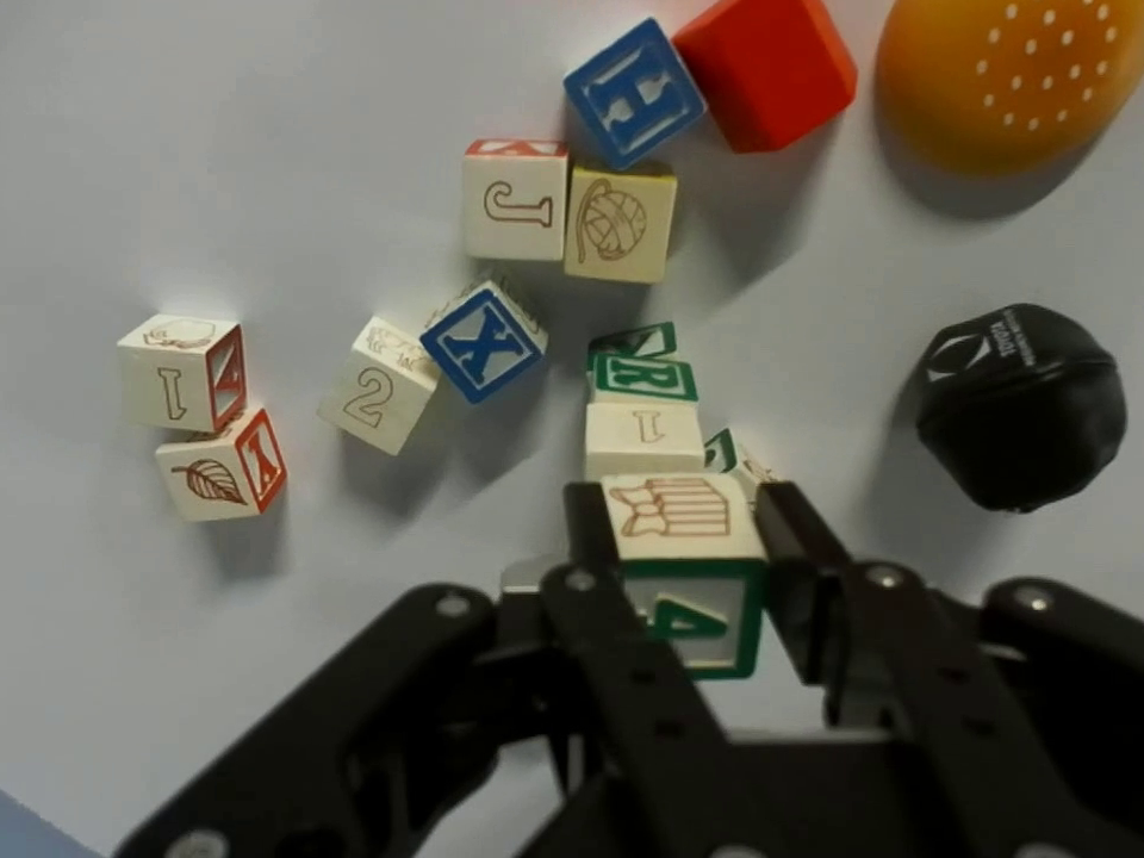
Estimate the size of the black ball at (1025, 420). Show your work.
Actual size ≈ 6.1 cm
Edges: (986, 313), (1054, 501)
Size in pixels = √((1054 - 986)² + (501 - 313)²) = 200 px
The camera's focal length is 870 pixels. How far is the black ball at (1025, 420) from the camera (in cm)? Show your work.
Distance from the camera = focal length · actual size / size in pixels = 870 · 6.1 / 200 = 26.5 cm
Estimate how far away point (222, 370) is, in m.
0.297
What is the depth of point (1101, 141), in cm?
25.9
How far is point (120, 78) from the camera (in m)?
0.276
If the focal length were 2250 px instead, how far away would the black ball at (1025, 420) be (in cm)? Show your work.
Distance from the camera = focal length · actual size / size in pixels = 2250 · 6.1 / 200 = 68.6 cm
